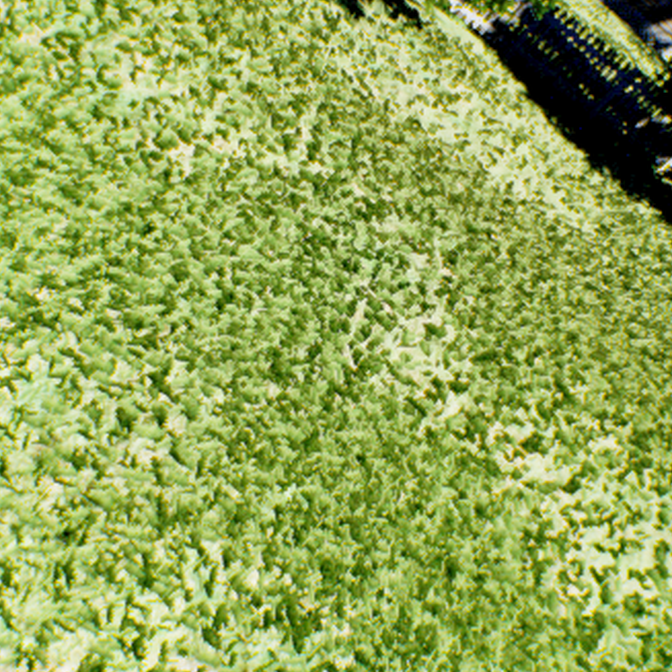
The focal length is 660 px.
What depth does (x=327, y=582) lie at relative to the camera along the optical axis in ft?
11.8

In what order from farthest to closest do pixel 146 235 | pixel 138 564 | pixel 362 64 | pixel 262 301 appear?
pixel 362 64 → pixel 262 301 → pixel 146 235 → pixel 138 564

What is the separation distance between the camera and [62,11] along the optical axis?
5.24m

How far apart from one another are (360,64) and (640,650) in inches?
272

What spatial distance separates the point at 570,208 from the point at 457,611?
718 cm

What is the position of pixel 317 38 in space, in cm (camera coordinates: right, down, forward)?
(-22, -367, 776)

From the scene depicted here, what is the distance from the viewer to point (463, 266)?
6502mm

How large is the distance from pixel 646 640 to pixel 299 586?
2853mm

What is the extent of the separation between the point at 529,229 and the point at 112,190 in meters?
5.50

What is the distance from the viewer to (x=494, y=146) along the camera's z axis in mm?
9304

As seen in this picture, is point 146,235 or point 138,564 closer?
point 138,564

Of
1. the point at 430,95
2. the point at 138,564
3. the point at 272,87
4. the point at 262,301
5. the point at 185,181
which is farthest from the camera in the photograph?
the point at 430,95

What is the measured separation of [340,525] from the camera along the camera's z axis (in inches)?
150

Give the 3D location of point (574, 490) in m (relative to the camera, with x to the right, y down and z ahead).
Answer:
(1.90, 1.20, 5.32)

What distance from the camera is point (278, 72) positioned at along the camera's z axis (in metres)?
6.72

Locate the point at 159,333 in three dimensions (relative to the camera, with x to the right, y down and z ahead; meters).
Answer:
(-1.04, -0.03, 3.90)

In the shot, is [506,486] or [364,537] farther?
[506,486]

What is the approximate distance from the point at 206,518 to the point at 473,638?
171 centimetres

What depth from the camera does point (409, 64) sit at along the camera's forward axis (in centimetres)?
941

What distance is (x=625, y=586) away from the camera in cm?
507

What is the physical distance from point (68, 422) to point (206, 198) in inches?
88.1

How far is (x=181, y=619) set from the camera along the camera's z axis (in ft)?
9.99
